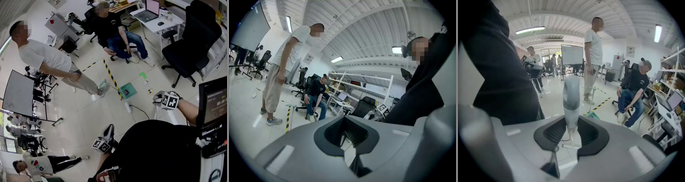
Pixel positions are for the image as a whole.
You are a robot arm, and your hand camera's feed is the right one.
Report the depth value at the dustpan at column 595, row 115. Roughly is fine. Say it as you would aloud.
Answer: three feet
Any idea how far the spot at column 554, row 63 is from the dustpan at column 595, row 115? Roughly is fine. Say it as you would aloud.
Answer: thirteen feet
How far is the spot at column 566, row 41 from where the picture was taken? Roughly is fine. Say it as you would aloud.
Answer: thirteen feet
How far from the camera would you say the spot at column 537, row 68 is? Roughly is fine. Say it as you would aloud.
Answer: one foot
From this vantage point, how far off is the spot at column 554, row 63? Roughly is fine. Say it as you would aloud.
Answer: twelve feet
